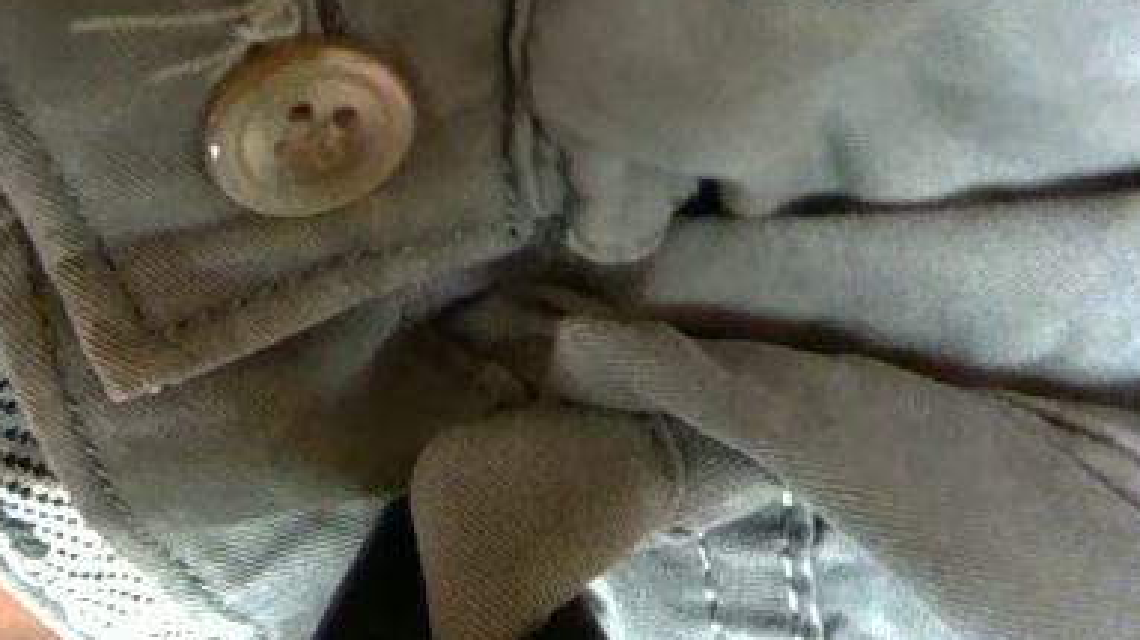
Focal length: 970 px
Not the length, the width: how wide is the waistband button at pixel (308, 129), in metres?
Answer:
approx. 0.021 m
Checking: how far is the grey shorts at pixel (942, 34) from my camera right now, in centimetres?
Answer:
approx. 9.7 cm
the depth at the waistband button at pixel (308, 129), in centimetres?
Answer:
approx. 9.9 cm
